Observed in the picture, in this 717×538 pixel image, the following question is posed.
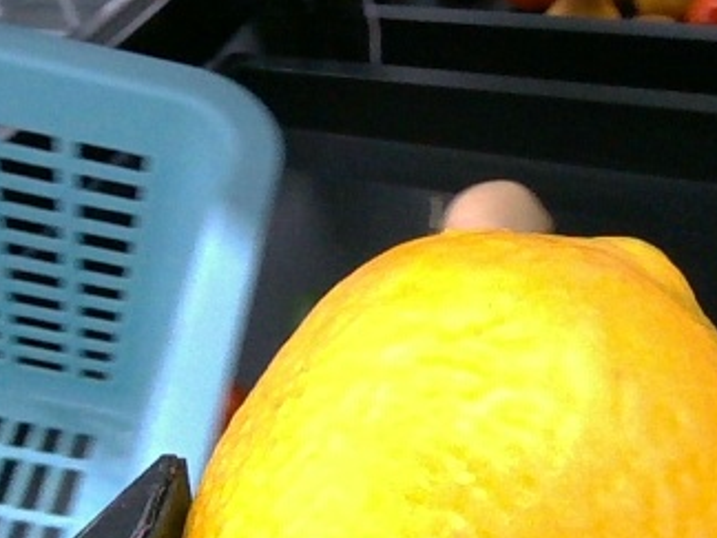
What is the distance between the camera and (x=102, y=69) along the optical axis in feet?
0.995

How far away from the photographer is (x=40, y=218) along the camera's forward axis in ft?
1.130

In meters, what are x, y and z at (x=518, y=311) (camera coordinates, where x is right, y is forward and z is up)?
(0.014, 0.078, -0.004)

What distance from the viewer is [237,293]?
0.262m

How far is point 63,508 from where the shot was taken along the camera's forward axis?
0.416 m

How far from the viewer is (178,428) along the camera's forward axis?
0.233 metres

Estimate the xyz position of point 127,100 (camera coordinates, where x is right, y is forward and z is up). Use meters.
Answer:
(-0.078, 0.304, 0.057)

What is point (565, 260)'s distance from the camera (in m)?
0.084

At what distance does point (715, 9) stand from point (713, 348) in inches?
33.63

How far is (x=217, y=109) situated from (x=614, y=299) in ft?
0.788

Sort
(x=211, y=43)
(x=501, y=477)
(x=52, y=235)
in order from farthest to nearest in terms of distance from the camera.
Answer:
1. (x=211, y=43)
2. (x=52, y=235)
3. (x=501, y=477)

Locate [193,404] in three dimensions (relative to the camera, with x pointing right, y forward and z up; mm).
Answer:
(-44, 238, -36)

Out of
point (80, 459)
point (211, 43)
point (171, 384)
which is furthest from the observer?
point (211, 43)

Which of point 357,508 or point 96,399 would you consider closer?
point 357,508

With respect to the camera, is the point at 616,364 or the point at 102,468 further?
the point at 102,468

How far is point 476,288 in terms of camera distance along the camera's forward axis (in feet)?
0.264

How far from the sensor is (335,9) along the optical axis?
86.5 cm

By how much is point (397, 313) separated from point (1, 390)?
38.3 centimetres

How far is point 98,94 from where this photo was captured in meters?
0.304

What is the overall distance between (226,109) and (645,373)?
24.7cm

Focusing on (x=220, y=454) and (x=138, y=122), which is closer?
(x=220, y=454)
